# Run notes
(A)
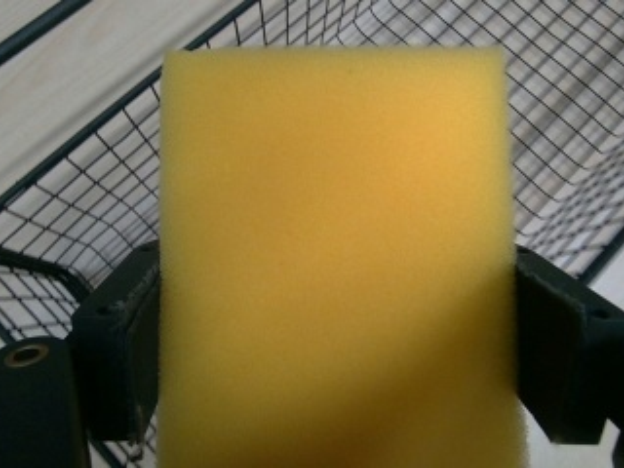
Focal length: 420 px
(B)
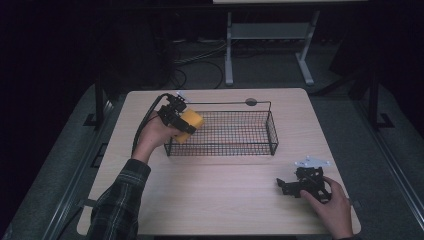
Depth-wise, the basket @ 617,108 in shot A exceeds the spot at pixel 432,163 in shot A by 6.3 in.
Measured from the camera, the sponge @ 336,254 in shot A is 3.0 in away.
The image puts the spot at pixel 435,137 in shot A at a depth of 3.1 in.
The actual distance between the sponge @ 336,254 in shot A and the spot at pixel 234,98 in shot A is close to 1.3 in.
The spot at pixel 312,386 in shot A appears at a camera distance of 3.0 in.
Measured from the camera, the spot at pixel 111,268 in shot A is 7.9 in away.
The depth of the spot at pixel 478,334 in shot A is 3.1 in.
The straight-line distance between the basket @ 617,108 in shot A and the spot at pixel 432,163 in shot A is 8.7 in.
